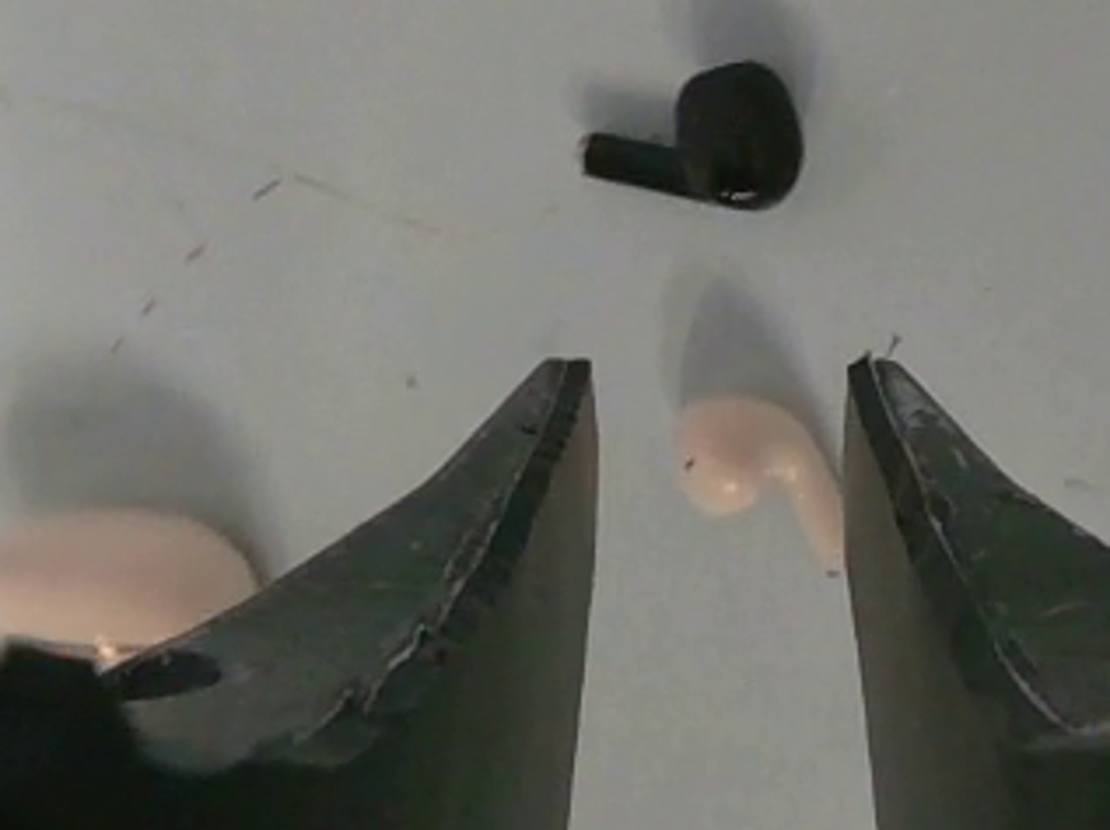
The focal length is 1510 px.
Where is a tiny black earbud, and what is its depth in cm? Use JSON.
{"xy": [730, 162], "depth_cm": 18.1}
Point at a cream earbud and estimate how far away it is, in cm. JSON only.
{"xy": [740, 439], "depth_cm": 20.0}
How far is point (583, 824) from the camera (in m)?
0.245
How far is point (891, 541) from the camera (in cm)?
10.1
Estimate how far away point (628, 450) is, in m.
0.214
